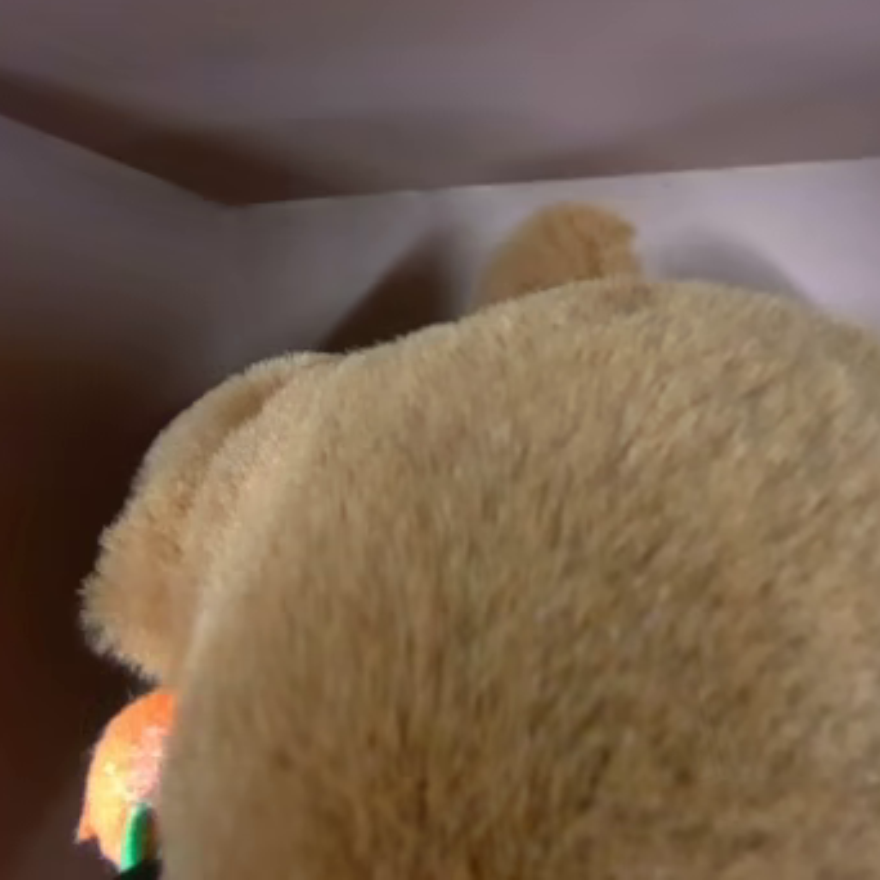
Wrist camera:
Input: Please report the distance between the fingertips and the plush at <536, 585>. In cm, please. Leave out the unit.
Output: 4.3
